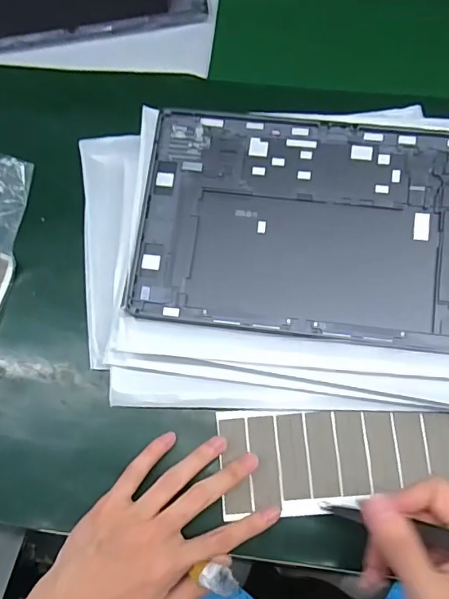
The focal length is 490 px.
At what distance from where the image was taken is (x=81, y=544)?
319mm

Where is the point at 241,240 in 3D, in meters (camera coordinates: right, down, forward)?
(0.013, -0.042, 0.376)

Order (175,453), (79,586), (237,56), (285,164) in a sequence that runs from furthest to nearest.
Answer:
(237,56), (285,164), (175,453), (79,586)

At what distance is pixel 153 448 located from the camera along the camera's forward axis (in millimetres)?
350

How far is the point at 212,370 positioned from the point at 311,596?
0.927ft

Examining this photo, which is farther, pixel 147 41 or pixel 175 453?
pixel 147 41

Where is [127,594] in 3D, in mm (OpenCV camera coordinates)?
(-63, 191, 294)

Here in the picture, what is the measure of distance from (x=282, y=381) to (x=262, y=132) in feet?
0.633

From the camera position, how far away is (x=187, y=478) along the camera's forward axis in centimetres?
33.3

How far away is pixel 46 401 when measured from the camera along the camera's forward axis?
14.87 inches

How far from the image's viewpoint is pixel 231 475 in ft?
1.096

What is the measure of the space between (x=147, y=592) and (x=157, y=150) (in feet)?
1.047

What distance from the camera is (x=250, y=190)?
0.387 meters

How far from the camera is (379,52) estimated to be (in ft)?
1.547

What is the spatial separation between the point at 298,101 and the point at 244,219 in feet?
0.505

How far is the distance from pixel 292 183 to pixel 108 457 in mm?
253

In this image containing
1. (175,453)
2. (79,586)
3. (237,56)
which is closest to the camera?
(79,586)

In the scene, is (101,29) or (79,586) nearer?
(79,586)

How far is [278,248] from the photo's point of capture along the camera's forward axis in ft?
1.230

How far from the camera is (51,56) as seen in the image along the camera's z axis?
1.575 ft

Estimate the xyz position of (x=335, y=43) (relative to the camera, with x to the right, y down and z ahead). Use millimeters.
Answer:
(102, -228, 480)

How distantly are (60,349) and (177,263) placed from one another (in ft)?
0.385

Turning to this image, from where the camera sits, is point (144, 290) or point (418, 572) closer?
point (418, 572)
